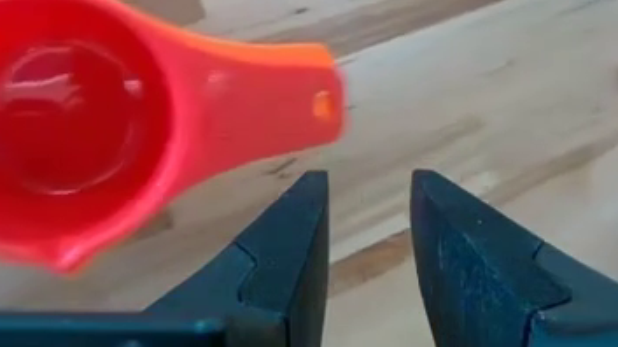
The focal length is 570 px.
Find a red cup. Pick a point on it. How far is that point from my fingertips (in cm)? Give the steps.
Where the fingertips would meet: at (376, 198), depth: about 11.0 cm
Red cup: at (58, 111), depth: about 20.8 cm
Ahead = object depth - fingertip depth = 20.8 - 11.0 = 9.8 cm
Right of the fingertips: about -10.8 cm
Down from the fingertips: about -1.5 cm
Straight-line distance = sqrt(ahead^2 + right^2 + down^2) = sqrt(9.8^2 + (-10.8)^2 + (-1.5)^2) = 14.7 cm
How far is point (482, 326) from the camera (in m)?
0.071
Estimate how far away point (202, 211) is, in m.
0.240
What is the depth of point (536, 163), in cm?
29.7
